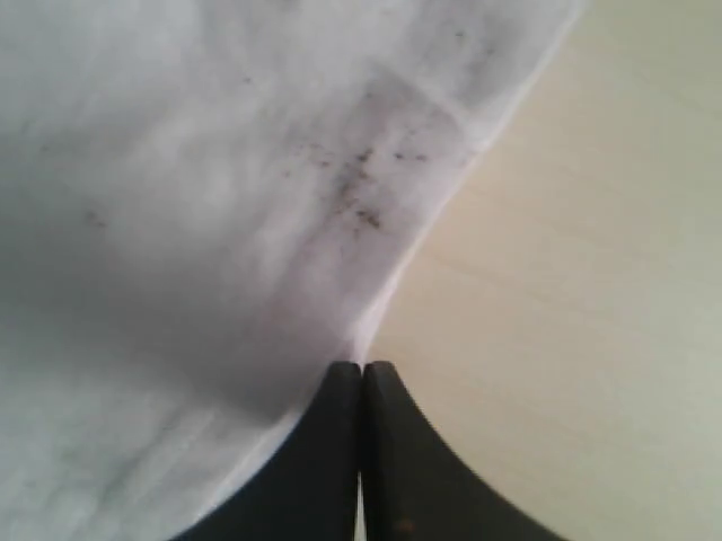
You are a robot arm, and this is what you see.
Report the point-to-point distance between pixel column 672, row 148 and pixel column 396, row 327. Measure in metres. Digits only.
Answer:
0.071
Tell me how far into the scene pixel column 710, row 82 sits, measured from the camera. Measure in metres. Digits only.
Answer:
0.116
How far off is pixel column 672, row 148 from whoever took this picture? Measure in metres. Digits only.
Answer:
0.118
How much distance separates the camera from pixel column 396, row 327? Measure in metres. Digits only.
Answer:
0.129
